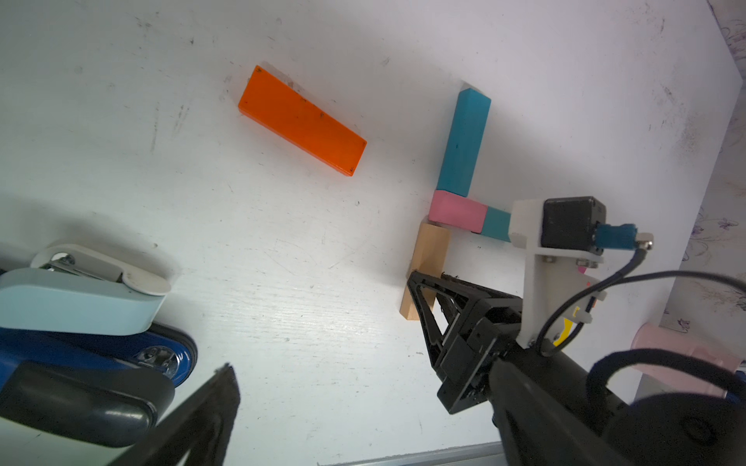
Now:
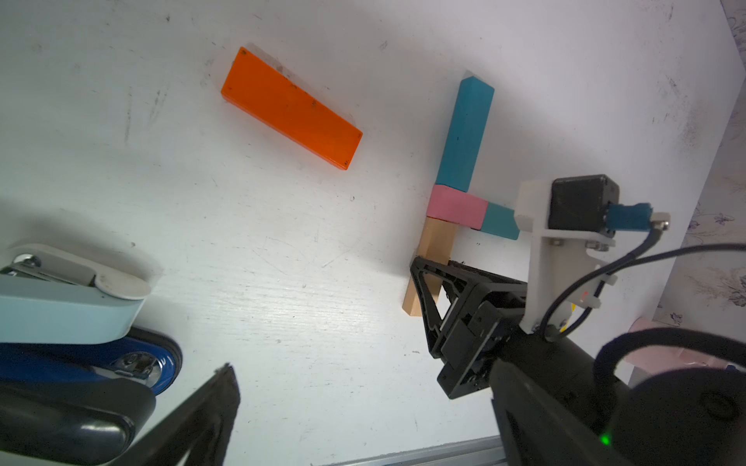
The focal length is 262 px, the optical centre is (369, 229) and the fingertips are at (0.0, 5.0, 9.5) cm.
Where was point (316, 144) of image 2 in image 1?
[323, 153]
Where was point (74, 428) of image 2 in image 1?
[103, 412]
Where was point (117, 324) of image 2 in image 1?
[141, 318]
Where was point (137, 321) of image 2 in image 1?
[158, 317]
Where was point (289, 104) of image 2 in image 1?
[299, 116]
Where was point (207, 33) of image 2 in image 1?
[226, 54]
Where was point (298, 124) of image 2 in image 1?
[307, 134]
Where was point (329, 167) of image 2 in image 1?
[335, 173]
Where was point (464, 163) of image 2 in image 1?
[464, 169]
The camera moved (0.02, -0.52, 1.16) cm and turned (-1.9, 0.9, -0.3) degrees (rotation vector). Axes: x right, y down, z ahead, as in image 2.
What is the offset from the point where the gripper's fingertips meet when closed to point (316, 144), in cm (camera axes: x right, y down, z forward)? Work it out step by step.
Same point in image 1: (323, 153)
Lens distortion: small
Corrected for the turn = (323, 153) rotated by (1.9, -0.9, 0.3) degrees = (319, 143)
Shift in x = 319 - 316 = 3 px, too small to triangulate
Depth ≈ 18.2 cm
Right of the camera ≈ -3.7 cm
Down from the camera ≈ -5.6 cm
Offset = (right, down, depth) - fingertips = (-3.7, -5.6, 18.2) - (0.0, 5.0, 9.5) = (-3.7, -10.6, 8.7) cm
Between the fingers? no
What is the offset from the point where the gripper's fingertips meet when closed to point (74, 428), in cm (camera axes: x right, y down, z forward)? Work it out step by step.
Same point in image 1: (103, 412)
Lens distortion: small
Corrected for the turn = (103, 412) rotated by (1.9, -0.9, 0.3) degrees = (100, 401)
Shift in y = 401 - 428 = -27 px
Pixels from centre = 401 - 229 = 172 px
Depth = (focal length * move down - pixels from centre * move ahead) / shift = (262 * (-0.52) - 172 * 1.16) / (-27) = (-136.24 - 199.52) / (-27) = -335.76 / (-27) = 12.4 cm
Right of the camera ≈ -14.1 cm
Down from the camera ≈ 8.9 cm
Offset = (right, down, depth) - fingertips = (-14.1, 8.9, 12.4) - (0.0, 5.0, 9.5) = (-14.1, 3.9, 2.9) cm
Between the fingers? no
